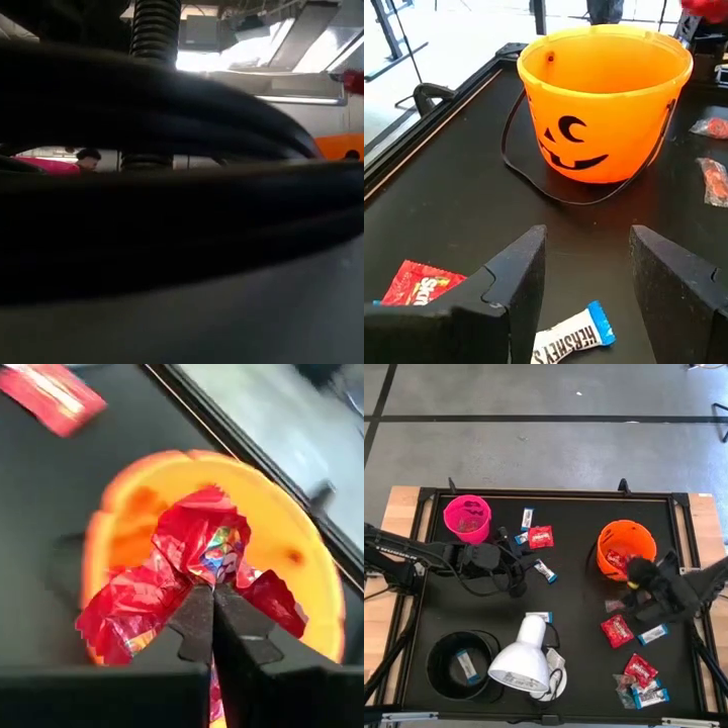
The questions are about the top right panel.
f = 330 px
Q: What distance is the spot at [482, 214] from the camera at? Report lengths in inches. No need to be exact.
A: 15
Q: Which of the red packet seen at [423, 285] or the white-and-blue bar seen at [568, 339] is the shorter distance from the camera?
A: white-and-blue bar
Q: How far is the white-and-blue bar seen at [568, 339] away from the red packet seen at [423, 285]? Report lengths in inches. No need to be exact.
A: 6
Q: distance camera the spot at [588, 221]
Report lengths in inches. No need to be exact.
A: 14
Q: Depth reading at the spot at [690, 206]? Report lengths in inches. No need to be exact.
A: 14
